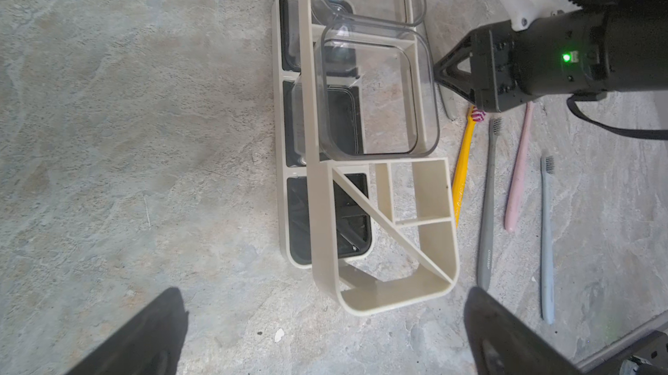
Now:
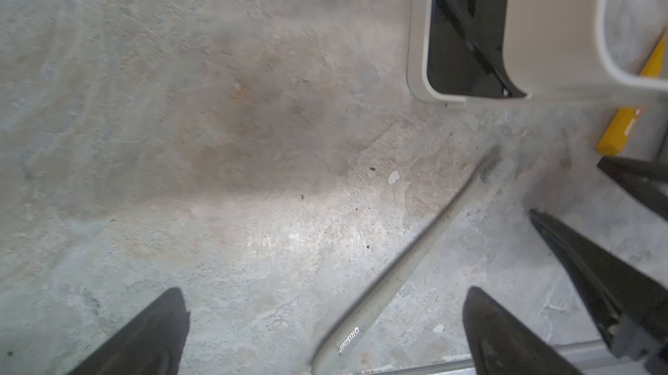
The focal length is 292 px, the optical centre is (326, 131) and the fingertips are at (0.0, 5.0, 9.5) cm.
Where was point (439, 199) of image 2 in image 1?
[320, 342]
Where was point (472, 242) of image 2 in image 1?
[354, 372]
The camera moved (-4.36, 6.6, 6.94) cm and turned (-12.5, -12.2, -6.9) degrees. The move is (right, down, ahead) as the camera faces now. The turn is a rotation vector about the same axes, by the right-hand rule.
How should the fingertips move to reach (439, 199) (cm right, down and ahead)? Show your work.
Same point in image 1: (320, 342)
Lens distortion: small
Without the rotation = (320, 342) rotated by (12.5, 12.2, 6.9) degrees = (361, 260)
Shift in x = 361 - 439 = -78 px
Pixels from centre = 361 - 326 = 35 px
Depth = (focal length * move right - pixels from centre * move ahead) / shift = (292 * (-4.36) - 35 * 6.94) / (-78) = (-1273.12 - 242.9) / (-78) = -1516.02 / (-78) = 19.4 cm
Right of the camera ~ 7.5 cm
Down from the camera ~ 4.2 cm
Offset = (right, down, depth) - fingertips = (7.5, 4.2, 19.4) - (0.0, 5.0, 9.5) = (7.5, -0.8, 9.9) cm
Between the fingers? no
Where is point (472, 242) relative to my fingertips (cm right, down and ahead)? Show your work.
Same point in image 1: (354, 372)
Lens distortion: small
Without the rotation = (354, 372) rotated by (12.5, 12.2, 6.9) degrees = (388, 290)
Shift in x = 388 - 472 = -84 px
Pixels from centre = 388 - 326 = 62 px
Depth = (focal length * move right - pixels from centre * move ahead) / shift = (292 * (-4.36) - 62 * 6.94) / (-84) = (-1273.12 - 430.28) / (-84) = -1703.4 / (-84) = 20.3 cm
Right of the camera ~ 10.3 cm
Down from the camera ~ 7.2 cm
Offset = (right, down, depth) - fingertips = (10.3, 7.2, 20.3) - (0.0, 5.0, 9.5) = (10.3, 2.2, 10.8) cm
Between the fingers? no
